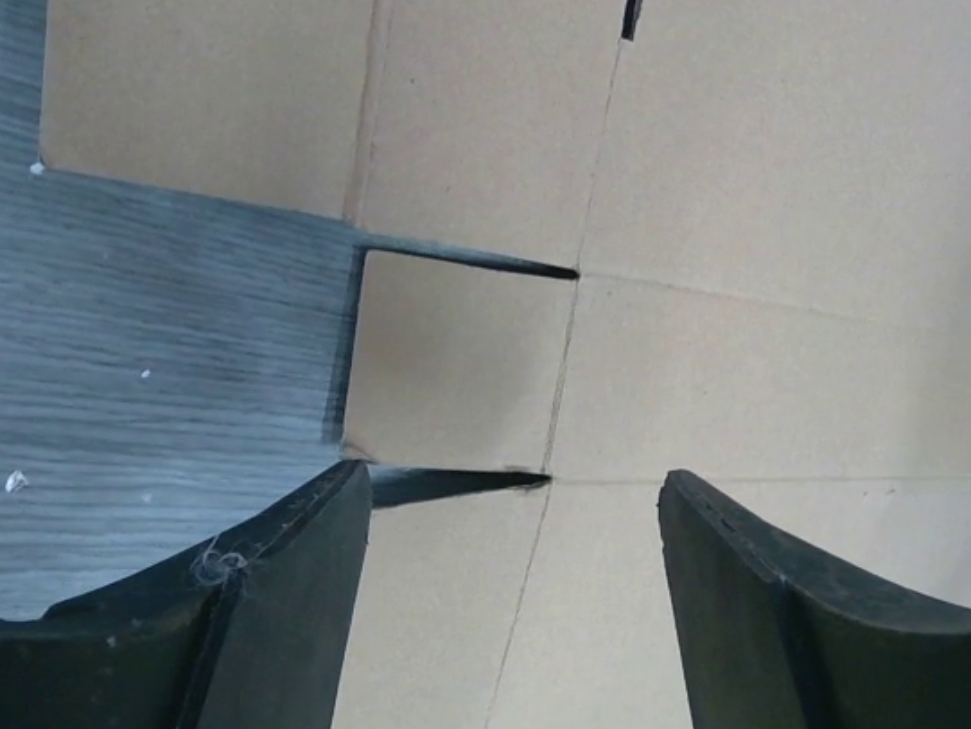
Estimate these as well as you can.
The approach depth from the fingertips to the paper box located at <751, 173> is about 113 mm.
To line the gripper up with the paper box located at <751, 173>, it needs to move 76 mm right.
